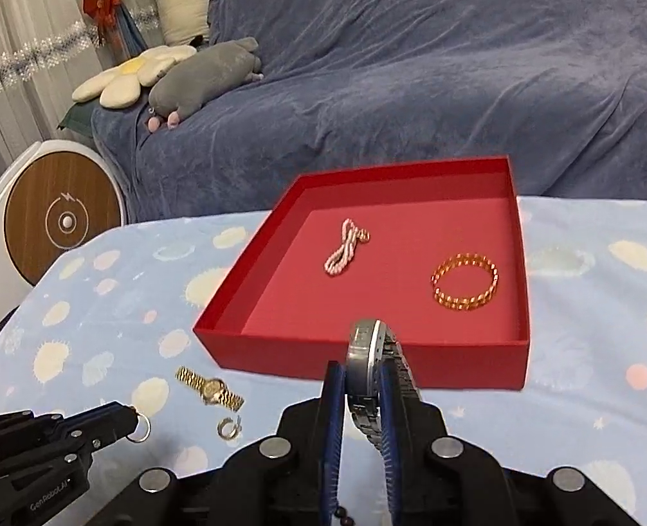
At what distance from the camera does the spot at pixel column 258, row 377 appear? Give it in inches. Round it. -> 12 inches
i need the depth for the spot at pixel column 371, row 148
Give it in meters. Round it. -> 0.87 meters
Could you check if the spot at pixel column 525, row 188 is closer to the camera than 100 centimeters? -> Yes
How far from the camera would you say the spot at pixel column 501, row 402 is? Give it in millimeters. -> 222 millimeters
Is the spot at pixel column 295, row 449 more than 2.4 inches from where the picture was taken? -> Yes
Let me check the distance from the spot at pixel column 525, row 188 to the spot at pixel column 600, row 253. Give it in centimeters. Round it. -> 52 centimeters
